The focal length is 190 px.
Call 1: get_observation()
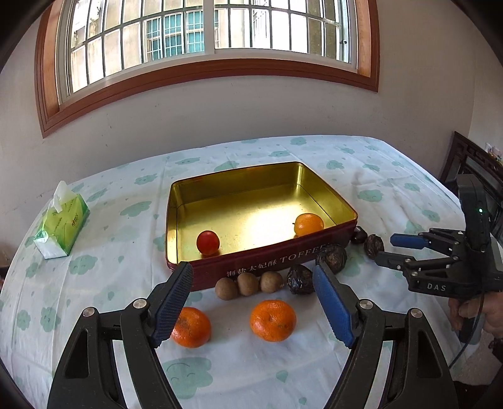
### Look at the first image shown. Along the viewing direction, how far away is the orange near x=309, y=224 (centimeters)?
Approx. 25.3 centimetres

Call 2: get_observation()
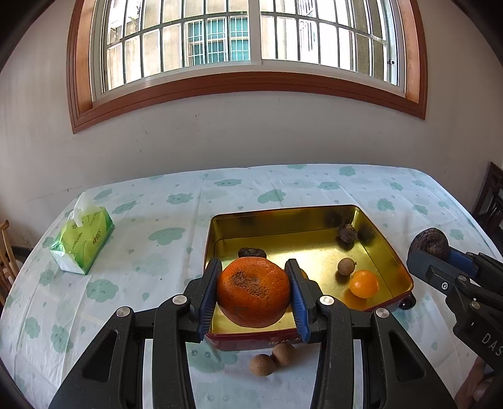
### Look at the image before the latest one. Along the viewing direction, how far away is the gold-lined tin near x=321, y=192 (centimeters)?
Approx. 30.7 centimetres

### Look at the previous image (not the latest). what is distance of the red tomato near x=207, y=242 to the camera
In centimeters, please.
Approx. 23.3 centimetres

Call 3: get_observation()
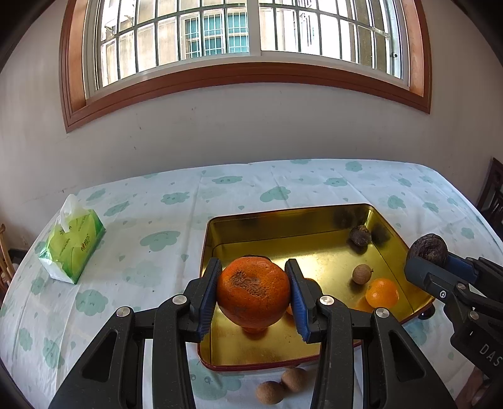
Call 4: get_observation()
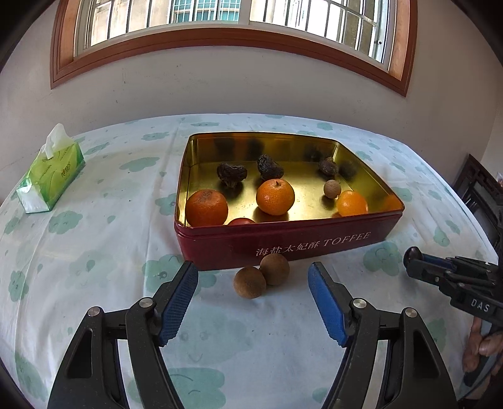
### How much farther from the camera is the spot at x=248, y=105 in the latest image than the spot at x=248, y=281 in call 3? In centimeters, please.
49.9 centimetres

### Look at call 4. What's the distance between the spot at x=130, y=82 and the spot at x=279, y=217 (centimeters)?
Approx. 66.3 centimetres

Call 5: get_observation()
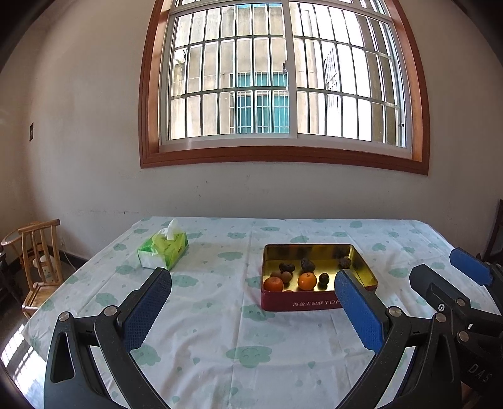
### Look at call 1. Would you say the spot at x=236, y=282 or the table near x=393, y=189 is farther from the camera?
The table near x=393, y=189

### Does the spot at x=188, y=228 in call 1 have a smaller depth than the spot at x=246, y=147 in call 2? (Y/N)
Y

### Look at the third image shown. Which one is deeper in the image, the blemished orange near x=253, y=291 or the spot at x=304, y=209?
The spot at x=304, y=209

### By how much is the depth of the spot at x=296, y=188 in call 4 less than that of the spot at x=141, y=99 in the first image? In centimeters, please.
24.6 centimetres

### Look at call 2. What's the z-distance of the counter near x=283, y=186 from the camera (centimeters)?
Approx. 45.3 centimetres

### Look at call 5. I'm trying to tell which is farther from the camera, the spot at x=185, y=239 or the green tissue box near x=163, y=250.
The spot at x=185, y=239

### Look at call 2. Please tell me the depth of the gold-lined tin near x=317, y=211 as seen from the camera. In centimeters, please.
Approx. 29.5 centimetres

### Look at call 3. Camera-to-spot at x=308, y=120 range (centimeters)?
Approx. 55.9 centimetres

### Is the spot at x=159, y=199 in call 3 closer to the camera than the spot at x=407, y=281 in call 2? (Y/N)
N

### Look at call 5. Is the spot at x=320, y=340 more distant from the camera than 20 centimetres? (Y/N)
Y

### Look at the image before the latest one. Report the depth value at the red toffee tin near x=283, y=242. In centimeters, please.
Approx. 14.8 centimetres

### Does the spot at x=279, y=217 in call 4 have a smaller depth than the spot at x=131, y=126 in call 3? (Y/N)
Y

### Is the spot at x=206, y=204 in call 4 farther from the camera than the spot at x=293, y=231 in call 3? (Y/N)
N

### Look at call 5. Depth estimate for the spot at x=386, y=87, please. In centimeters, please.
Approx. 79.4 centimetres

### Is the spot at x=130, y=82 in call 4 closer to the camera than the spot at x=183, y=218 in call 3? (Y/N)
N

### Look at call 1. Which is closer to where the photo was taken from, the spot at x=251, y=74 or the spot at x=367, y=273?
The spot at x=367, y=273

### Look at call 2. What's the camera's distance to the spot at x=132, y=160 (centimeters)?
Approx. 61.0 centimetres

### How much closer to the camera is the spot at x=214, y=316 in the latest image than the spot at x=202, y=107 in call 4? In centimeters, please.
24.4 centimetres

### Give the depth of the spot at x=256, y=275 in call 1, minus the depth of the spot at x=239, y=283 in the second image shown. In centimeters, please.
12.5 centimetres

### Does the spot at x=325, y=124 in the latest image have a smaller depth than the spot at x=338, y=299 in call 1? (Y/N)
N

